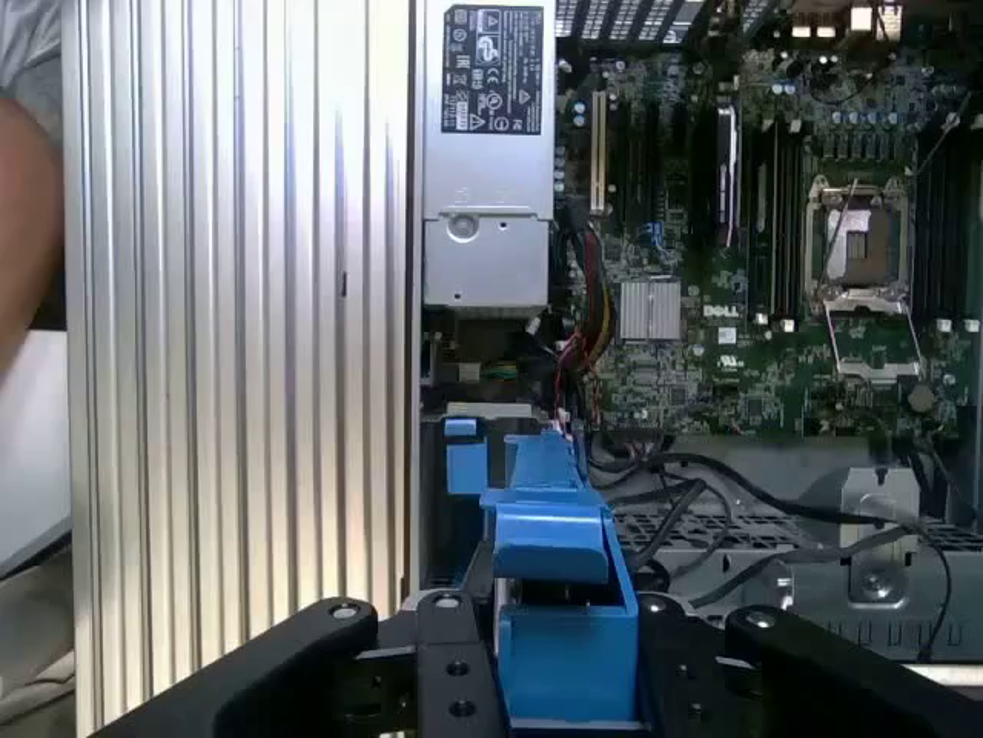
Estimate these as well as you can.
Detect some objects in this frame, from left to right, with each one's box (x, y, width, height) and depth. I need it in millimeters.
1. silver power supply: [422, 0, 132, 314], 305 mm
2. green motherboard: [556, 52, 422, 385], 459 mm
3. black cable: [588, 457, 49, 17], 457 mm
4. black cable: [605, 478, 88, 32], 464 mm
5. black cable: [648, 452, 244, 74], 384 mm
6. black cable: [691, 527, 217, 82], 363 mm
7. black cable: [905, 447, 40, 70], 459 mm

